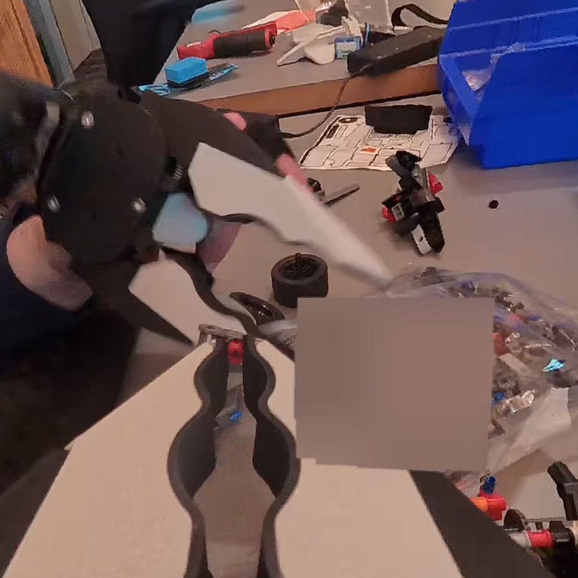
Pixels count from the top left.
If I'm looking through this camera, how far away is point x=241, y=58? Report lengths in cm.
93
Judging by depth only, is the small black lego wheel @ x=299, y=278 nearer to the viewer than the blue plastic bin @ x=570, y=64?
Yes
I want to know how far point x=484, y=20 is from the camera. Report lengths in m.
0.70
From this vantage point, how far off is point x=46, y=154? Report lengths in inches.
10
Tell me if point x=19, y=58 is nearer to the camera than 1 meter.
Yes
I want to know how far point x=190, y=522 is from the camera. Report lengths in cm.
7
